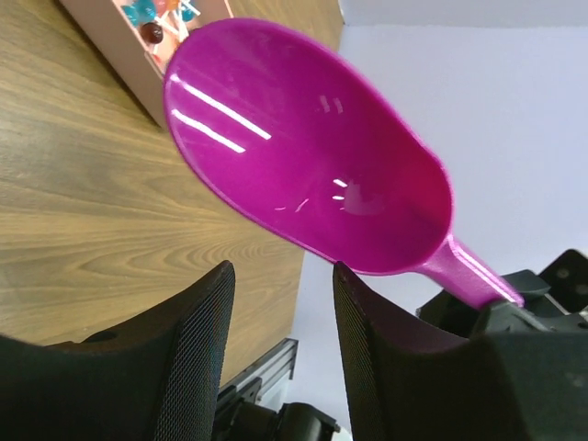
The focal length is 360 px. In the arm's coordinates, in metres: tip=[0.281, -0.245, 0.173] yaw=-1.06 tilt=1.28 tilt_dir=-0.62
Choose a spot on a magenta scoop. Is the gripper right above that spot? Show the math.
Magenta scoop: at (287, 133)
Where the gripper would land: (7, 219)
Offset right in the image ≈ 0.000 m
Offset up in the image ≈ 0.056 m
Image right, in the arm's axes = (cos(yaw), sin(yaw)) = (cos(-1.06), sin(-1.06)) = (0.489, -0.872)
Image up, in the arm's axes = (-sin(yaw), cos(yaw)) = (0.872, 0.489)
Move = offset right × image right + offset up × image up = 0.000 × (0.489, -0.872) + 0.056 × (0.872, 0.489) = (0.049, 0.027) m
Target = tip + move = (0.281, -0.245) + (0.049, 0.027) = (0.330, -0.218) m
Length of the move = √(0.049² + 0.027²) = 0.056 m
Lined up (within 0.02 m)? 0.056 ≥ 0.02, so no
